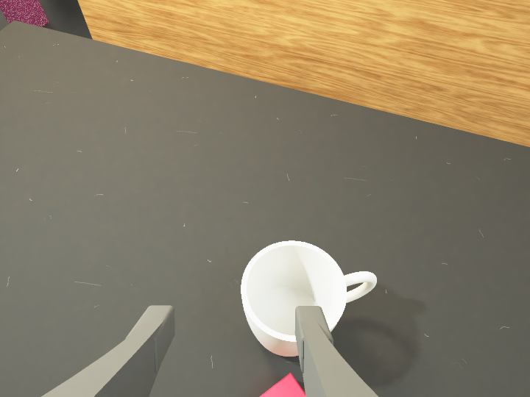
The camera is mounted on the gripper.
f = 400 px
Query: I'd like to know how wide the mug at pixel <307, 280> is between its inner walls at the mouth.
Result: 82mm
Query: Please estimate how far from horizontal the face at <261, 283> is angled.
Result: 83 degrees
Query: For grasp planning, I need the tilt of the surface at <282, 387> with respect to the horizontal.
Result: 1 degree
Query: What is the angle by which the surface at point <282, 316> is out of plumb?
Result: 90 degrees
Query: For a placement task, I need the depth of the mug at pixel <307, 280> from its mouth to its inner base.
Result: 82mm
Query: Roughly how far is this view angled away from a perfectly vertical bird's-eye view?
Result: 35 degrees
